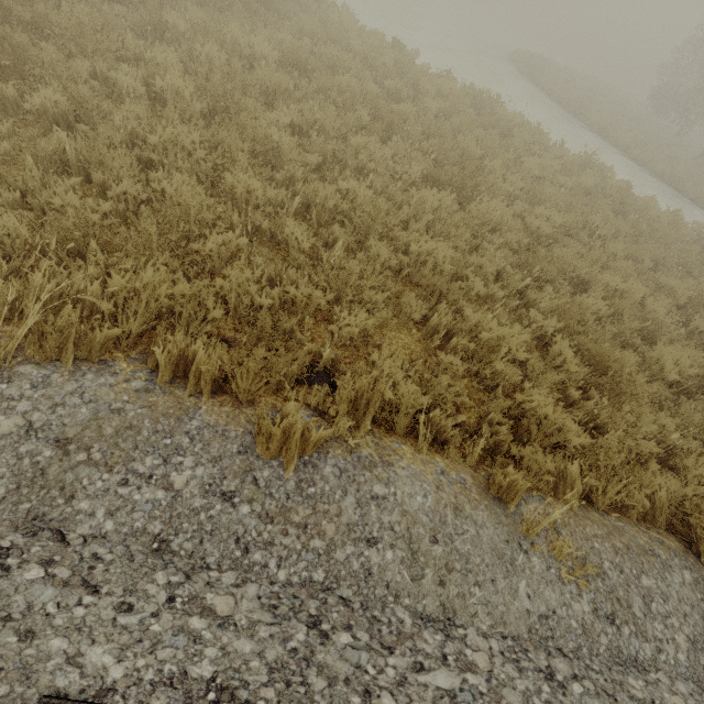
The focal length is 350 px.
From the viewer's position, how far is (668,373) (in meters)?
5.23

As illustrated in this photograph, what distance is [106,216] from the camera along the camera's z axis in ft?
12.2

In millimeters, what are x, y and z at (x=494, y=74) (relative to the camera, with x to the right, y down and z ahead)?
(7885, -15374, 19484)

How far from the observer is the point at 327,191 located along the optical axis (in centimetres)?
477

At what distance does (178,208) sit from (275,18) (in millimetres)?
7887

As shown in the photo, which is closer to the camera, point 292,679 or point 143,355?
point 292,679

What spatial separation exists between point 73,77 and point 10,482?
505 centimetres

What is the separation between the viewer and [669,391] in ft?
19.4

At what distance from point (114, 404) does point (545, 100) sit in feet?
85.8

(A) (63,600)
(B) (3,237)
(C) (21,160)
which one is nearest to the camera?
(A) (63,600)

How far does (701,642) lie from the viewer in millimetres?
2836

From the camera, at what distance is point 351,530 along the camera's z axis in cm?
236

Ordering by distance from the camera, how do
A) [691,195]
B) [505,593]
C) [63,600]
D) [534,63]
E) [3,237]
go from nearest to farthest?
[63,600] → [505,593] → [3,237] → [691,195] → [534,63]

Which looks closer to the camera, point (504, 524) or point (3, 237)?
point (504, 524)

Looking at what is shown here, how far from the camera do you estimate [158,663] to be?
5.24 feet

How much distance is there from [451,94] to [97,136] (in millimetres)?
10410

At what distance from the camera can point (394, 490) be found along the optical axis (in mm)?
2674

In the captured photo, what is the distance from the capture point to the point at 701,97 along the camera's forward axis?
70.1 ft

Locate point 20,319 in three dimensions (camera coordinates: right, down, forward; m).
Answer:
(-2.52, -0.25, 2.68)

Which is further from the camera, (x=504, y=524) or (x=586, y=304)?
(x=586, y=304)

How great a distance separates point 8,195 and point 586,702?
6.02 m

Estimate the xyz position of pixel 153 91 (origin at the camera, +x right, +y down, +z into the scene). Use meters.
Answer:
(-3.06, -4.01, 5.42)
